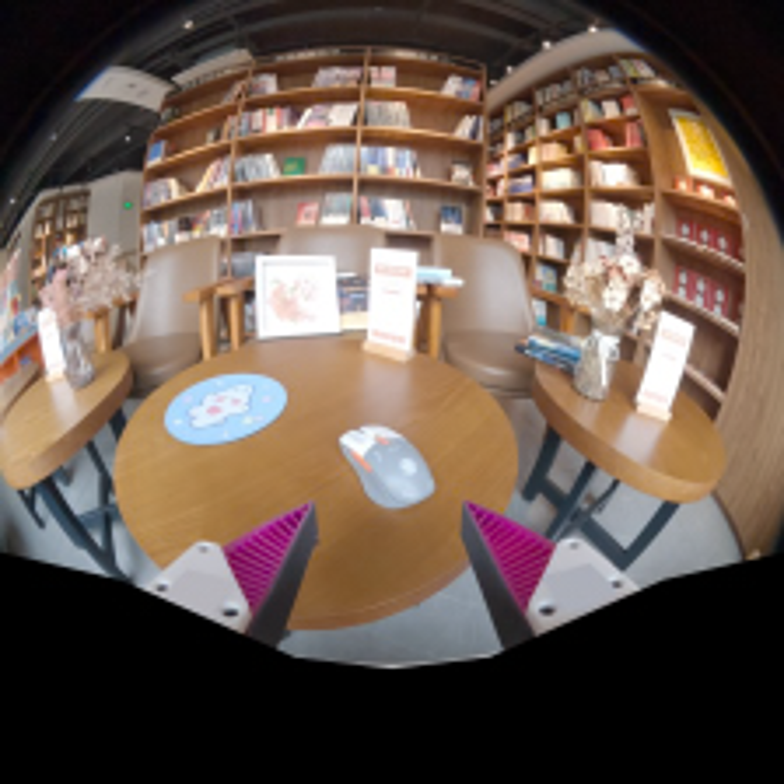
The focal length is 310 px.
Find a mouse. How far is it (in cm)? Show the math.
Location: (390, 470)
Endpoints: (362, 478), (414, 450)
Size in pixels = sqrt((414 - 362)^2 + (478 - 450)^2) = 59 px
True size ≈ 6.0 cm
Distance from the camera = focal length * true size / size in pixels = 310 * 6.0 / 59 = 31.5 cm
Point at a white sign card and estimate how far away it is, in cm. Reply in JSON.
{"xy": [652, 400], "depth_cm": 46.7}
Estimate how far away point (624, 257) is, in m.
0.37
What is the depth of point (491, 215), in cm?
365.2
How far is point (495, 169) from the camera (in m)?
3.21
